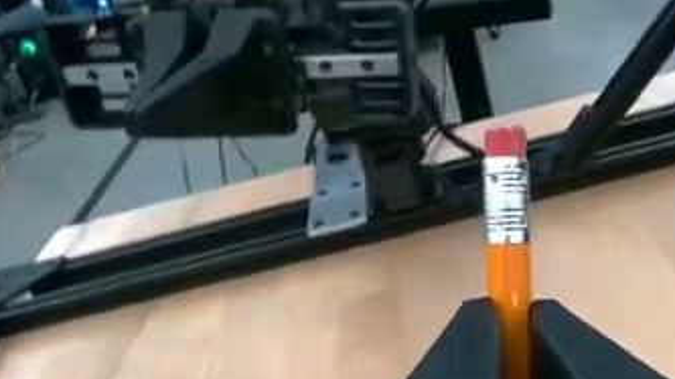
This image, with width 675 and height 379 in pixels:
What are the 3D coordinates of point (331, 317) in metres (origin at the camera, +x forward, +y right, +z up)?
(0.483, -0.003, -0.093)

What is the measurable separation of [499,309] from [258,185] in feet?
1.95

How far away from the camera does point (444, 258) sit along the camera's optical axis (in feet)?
1.64

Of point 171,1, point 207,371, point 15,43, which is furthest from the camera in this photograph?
point 15,43

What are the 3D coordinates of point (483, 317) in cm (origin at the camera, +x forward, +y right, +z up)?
(9.5, 2.2, -1.9)

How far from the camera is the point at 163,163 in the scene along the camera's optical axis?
3.11 m

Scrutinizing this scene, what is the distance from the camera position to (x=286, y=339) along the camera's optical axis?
1.562 ft

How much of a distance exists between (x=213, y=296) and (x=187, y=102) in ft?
0.98

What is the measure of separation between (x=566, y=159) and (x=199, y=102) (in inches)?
13.10

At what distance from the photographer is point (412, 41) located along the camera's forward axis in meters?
0.31

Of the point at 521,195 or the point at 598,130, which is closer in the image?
the point at 521,195

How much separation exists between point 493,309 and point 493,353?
1.7 centimetres

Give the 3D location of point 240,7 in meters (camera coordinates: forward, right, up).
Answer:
(0.325, -0.044, 0.086)

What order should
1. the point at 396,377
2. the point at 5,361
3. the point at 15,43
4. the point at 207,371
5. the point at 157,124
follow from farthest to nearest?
the point at 15,43
the point at 5,361
the point at 207,371
the point at 396,377
the point at 157,124

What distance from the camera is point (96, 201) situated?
293.4 centimetres

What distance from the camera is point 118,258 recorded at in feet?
2.04

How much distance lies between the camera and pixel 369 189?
0.56 metres

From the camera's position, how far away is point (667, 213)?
45.8 centimetres

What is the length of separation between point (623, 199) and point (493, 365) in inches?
18.22

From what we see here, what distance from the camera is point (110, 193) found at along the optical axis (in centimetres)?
298.3

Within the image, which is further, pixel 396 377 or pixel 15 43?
pixel 15 43

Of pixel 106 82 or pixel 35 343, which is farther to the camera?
pixel 35 343

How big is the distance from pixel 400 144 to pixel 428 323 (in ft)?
0.49
